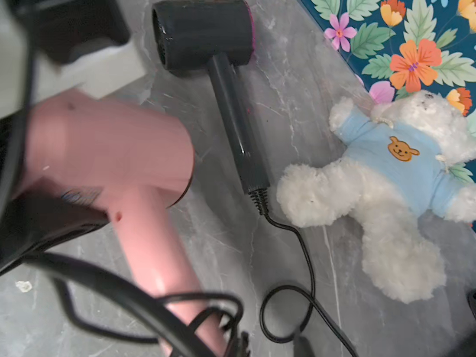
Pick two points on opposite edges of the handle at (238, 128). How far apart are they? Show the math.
True span ≈ 16.6 cm
Opposite edges: (216, 54), (257, 189)
Span in pixels = √((257 - 216)² + (189 - 54)²) = 141 px
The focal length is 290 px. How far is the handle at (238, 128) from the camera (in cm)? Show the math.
Distance = focal length · true span / span in pixels = 290 · 16.6 / 141 = 34.1 cm
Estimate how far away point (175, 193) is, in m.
0.215
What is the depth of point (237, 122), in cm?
35.9
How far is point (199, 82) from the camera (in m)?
0.398
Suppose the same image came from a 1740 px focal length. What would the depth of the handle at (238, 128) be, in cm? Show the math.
Distance = focal length · true span / span in pixels = 1740 · 16.6 / 141 = 204.9 cm
